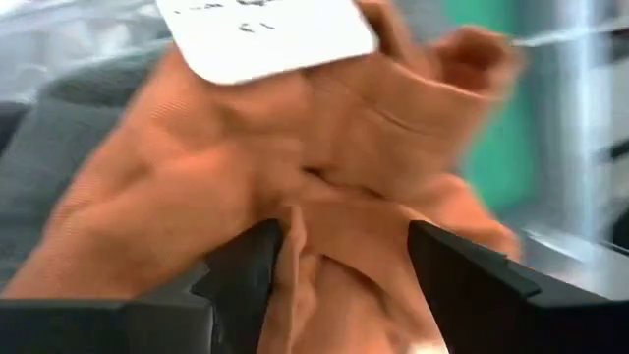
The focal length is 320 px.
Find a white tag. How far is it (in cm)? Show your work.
Location: (265, 35)
Edge pixels: (175, 42), (377, 42)
Size in pixels = 377 - 175 = 202 px
Actual size: about 5.5 cm
Distance = focal length * actual size / size in pixels = 320 * 5.5 / 202 = 8.7 cm
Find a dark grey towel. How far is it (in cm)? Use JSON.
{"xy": [59, 147], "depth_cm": 11.9}
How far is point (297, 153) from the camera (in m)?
0.098
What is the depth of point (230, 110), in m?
0.085
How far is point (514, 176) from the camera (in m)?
0.274
